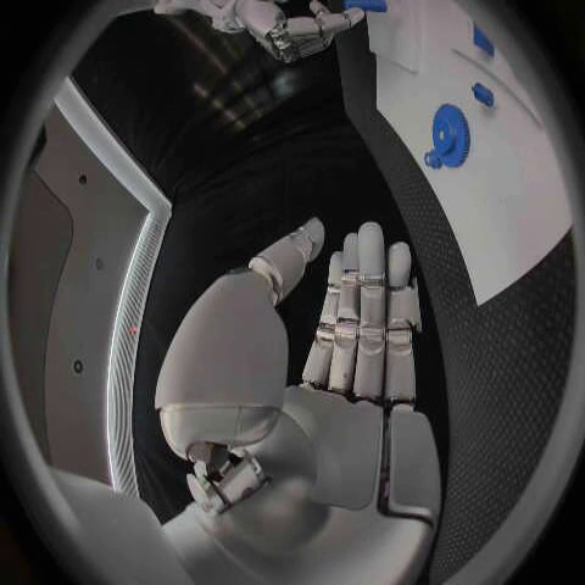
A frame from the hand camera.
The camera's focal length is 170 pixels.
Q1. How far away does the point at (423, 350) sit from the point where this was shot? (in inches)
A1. Somewhere near 16.1 in.

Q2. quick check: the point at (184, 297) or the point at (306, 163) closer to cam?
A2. The point at (306, 163) is in front.

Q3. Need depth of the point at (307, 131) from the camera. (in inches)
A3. 38.9 in.

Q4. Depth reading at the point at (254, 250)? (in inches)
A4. Its depth is about 36.1 in.

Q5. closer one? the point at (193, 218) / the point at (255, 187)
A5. The point at (255, 187) is nearer.

